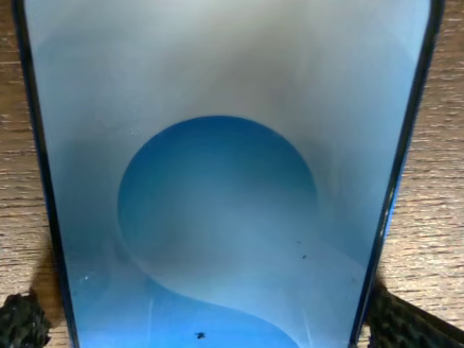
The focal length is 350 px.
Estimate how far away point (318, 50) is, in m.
0.069
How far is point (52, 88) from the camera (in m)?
0.072
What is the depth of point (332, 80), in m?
0.071
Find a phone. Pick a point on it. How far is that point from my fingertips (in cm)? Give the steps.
Where the fingertips would meet: at (206, 313), depth: about 9.5 cm
Phone: at (225, 107), depth: about 7.2 cm
Ahead = object depth - fingertip depth = 7.2 - 9.5 = -2.3 cm
Right of the fingertips: about 0.4 cm
Down from the fingertips: about -5.1 cm
Straight-line distance = sqrt(ahead^2 + right^2 + down^2) = sqrt((-2.3)^2 + 0.4^2 + (-5.1)^2) = 5.6 cm
